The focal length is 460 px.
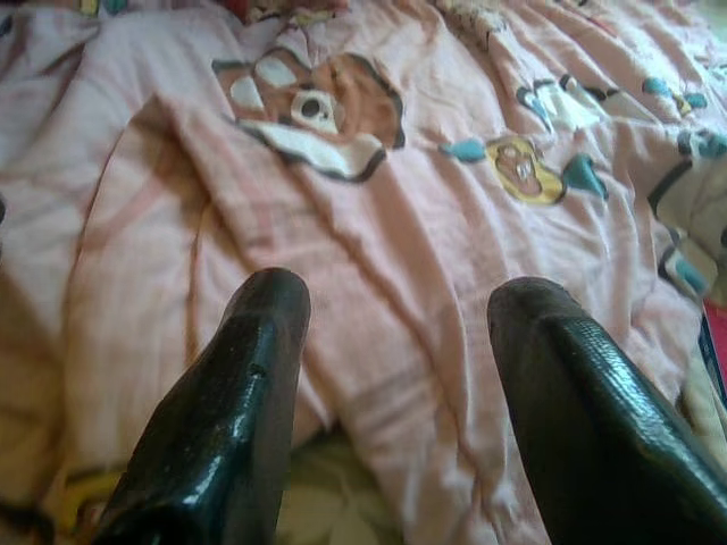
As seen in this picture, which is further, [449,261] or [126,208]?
[449,261]

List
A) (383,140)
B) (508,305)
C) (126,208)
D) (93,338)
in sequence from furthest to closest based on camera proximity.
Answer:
(383,140) > (126,208) > (93,338) > (508,305)

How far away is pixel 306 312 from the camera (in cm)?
10.6

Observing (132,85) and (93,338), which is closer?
(93,338)

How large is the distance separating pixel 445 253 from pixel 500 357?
0.184 meters

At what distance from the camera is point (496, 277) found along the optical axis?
28.1cm

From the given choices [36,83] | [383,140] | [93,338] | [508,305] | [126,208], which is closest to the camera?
[508,305]

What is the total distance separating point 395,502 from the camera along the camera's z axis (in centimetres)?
23.1

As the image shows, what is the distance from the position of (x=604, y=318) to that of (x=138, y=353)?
28.7 centimetres

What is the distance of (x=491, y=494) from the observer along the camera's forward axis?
9.37 inches

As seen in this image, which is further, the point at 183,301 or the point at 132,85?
the point at 132,85

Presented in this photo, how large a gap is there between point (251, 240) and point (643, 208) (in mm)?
330

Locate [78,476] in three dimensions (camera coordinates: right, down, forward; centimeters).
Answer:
(-11.9, 8.6, 19.0)

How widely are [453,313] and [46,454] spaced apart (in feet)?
0.690

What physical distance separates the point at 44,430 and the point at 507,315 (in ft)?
0.728

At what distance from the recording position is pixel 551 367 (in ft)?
0.234

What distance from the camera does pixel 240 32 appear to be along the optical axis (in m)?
0.524

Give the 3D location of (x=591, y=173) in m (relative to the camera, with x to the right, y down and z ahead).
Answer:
(0.193, -0.084, 0.381)

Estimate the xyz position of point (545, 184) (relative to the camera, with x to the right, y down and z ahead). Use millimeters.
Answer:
(149, -71, 368)

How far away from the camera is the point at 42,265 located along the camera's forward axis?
0.206 metres

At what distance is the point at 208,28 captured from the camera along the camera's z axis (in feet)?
1.423

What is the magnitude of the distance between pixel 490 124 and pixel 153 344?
0.392m

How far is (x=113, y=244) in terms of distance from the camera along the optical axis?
219 millimetres
